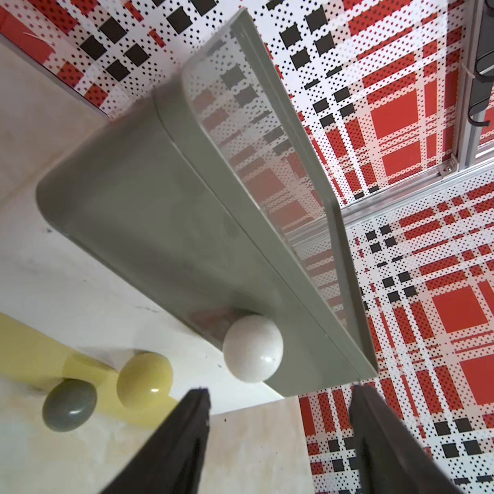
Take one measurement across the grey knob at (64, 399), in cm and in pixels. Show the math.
Real span ≈ 2.8 cm
Edges: (53, 388), (85, 421)
Span in pixels = √((85 - 53)² + (421 - 388)²) = 46 px
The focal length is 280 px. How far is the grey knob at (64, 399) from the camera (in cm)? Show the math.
Distance = focal length · real span / span in pixels = 280 · 2.8 / 46 = 17.0 cm
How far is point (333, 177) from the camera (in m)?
0.571
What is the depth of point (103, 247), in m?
0.101
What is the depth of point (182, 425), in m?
0.075
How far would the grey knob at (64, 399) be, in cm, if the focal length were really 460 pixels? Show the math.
Distance = focal length · real span / span in pixels = 460 · 2.8 / 46 = 28.0 cm
